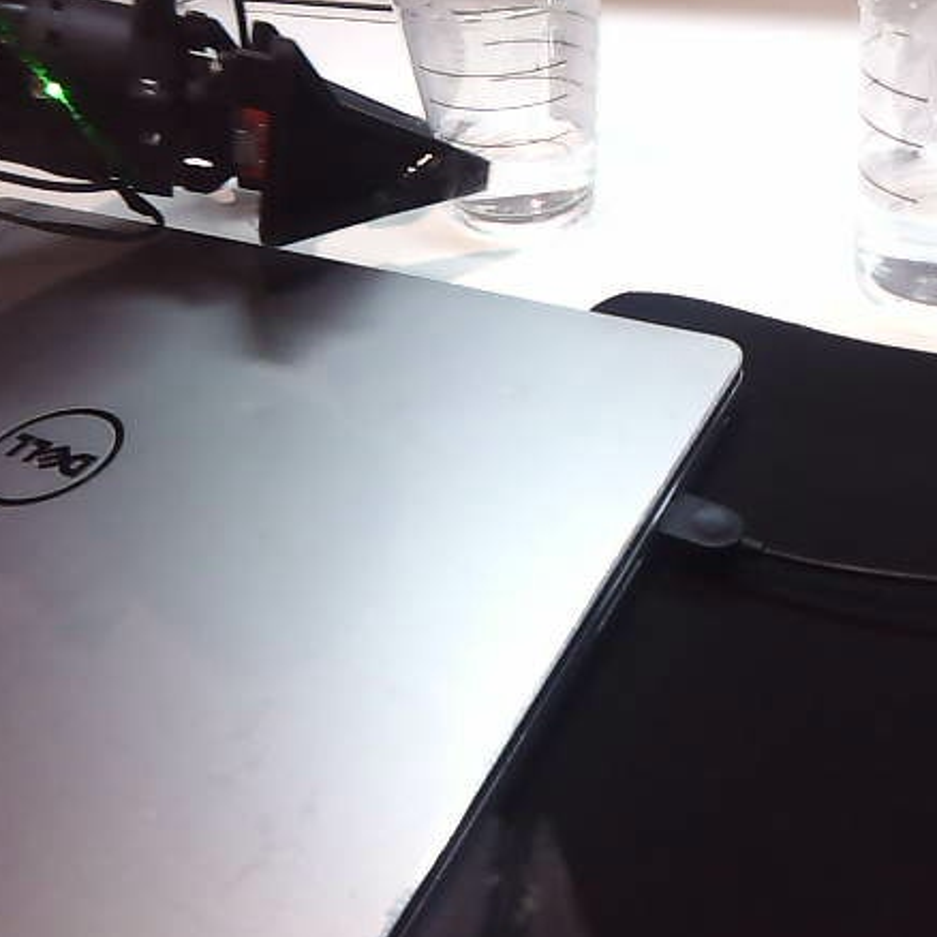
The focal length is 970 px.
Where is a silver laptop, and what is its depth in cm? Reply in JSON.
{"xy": [281, 520], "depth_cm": 23.9}
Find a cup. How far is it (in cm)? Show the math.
Pixel: (499, 43)
Edges: (422, 100), (593, 100)
Size in pixels = 593 - 422 = 171 px
True size ≈ 6.3 cm
Distance = focal length · true size / size in pixels = 970 · 6.3 / 171 = 35.7 cm
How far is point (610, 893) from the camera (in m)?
0.183
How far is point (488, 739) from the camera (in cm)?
19.1
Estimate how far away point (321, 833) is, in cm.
17.8
